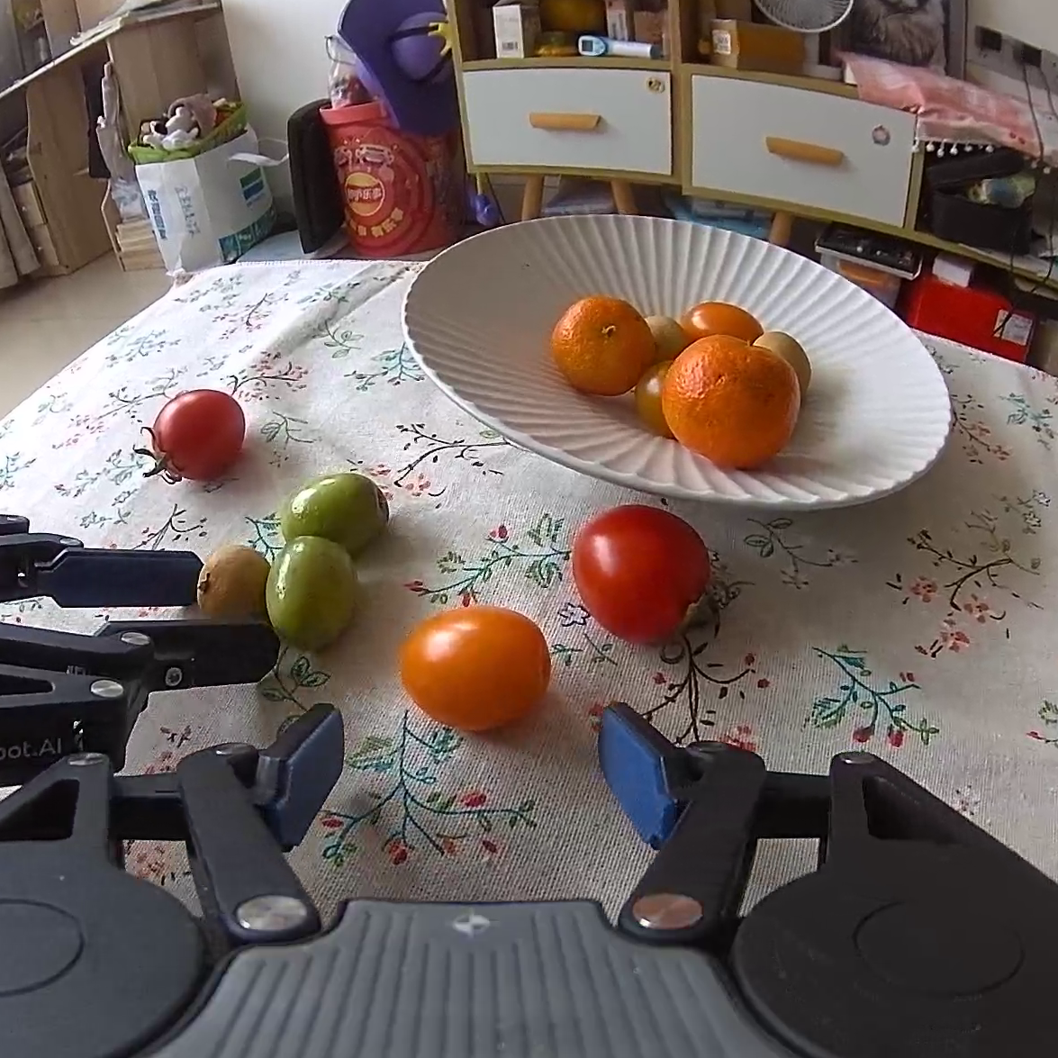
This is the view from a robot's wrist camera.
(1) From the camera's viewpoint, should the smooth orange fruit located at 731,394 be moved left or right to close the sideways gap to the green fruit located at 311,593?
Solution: Left.
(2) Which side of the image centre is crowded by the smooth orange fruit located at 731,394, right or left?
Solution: Right.
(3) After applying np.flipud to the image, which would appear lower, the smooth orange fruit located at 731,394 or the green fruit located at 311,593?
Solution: The smooth orange fruit.
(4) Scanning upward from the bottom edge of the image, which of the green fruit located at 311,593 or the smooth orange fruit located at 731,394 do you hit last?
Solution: The smooth orange fruit.
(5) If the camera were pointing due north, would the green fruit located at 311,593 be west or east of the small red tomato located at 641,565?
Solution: West.
